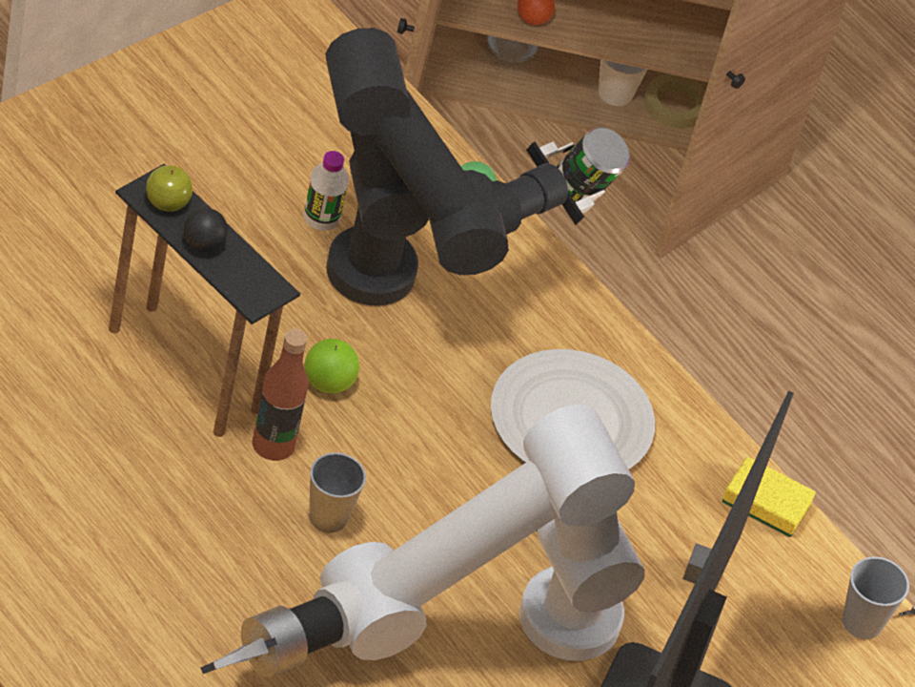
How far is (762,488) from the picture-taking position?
5.33m

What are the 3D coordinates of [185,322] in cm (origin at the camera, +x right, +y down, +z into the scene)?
(-38.4, -2.9, 539.1)

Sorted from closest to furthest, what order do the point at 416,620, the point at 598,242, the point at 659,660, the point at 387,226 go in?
the point at 659,660, the point at 416,620, the point at 387,226, the point at 598,242

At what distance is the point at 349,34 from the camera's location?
5179 mm

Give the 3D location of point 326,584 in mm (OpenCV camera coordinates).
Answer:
(-173, 317, 5034)

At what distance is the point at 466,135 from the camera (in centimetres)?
680.4

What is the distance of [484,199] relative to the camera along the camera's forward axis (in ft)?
17.24

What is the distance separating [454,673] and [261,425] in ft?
1.45

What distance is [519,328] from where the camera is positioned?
18.008 feet

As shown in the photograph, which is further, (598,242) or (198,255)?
(598,242)

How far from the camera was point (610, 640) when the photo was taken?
16.815 ft

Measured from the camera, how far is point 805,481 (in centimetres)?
642.4

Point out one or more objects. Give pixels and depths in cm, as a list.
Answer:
- plate [567,385]: 543.0 cm
- sponge [773,499]: 532.3 cm

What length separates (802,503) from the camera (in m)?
5.33

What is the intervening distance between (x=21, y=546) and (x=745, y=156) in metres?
2.00

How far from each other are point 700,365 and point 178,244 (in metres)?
1.64

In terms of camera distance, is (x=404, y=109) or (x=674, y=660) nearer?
(x=674, y=660)

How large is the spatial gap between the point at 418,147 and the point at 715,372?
1.47 metres
